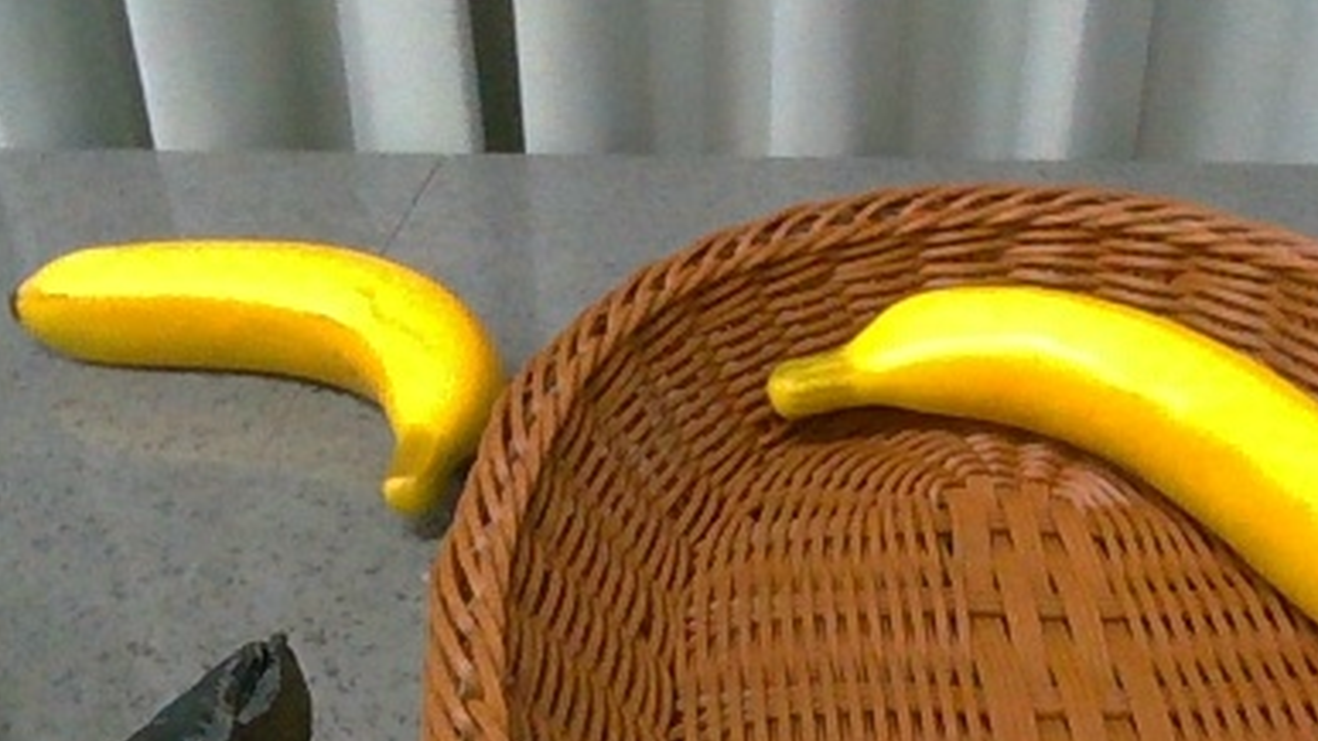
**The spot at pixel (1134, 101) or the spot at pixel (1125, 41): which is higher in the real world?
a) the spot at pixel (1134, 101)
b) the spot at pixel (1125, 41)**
b)

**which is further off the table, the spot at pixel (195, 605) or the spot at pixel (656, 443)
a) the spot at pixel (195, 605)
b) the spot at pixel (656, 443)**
b)

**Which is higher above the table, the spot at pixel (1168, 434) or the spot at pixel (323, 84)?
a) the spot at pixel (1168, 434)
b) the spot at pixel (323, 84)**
a)

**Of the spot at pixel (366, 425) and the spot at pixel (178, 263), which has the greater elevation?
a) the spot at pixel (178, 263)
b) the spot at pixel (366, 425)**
a)

